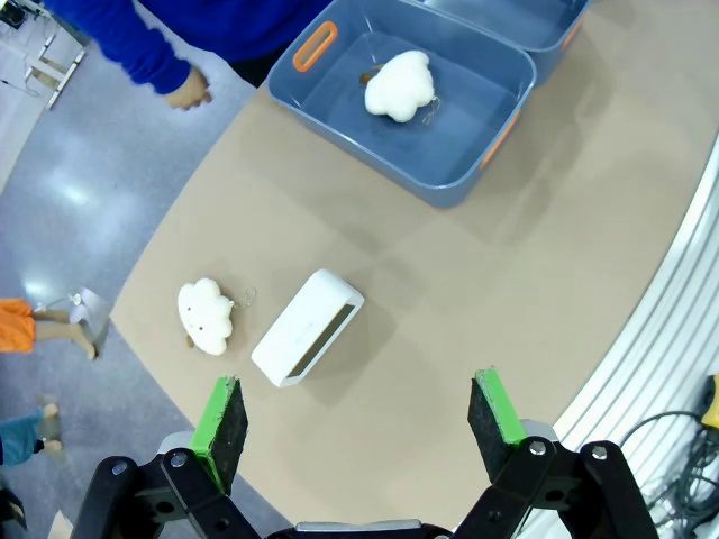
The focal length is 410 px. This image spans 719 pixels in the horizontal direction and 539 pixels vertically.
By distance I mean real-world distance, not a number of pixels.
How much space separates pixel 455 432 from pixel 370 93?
16.13 inches

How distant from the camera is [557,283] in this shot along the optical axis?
0.426 meters

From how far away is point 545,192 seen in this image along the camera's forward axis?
1.449ft

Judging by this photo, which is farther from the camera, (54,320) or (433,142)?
(54,320)

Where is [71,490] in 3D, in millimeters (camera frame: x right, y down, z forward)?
(-1719, 1283, 1758)

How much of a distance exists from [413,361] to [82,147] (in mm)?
2518

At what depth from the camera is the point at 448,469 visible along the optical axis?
43.0 centimetres

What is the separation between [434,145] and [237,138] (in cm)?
28.9

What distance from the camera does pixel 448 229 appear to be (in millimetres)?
467

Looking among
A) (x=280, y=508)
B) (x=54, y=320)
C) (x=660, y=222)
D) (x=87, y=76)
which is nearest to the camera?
(x=660, y=222)

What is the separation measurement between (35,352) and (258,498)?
1.721 meters

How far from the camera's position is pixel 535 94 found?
1.502 ft

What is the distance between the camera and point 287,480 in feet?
1.573

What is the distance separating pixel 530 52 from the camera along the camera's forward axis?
0.372 meters

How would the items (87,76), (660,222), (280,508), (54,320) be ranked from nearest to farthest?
(660,222) < (280,508) < (54,320) < (87,76)

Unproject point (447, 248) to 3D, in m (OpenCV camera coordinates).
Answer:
(0.103, -0.031, 0.464)

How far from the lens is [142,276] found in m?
0.583

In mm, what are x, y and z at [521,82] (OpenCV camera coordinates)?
(190, -226, 414)

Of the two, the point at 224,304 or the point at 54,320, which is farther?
the point at 54,320

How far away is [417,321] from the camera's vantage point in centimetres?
46.3

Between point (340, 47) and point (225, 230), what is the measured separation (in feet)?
0.998

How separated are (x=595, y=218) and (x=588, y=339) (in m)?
0.142
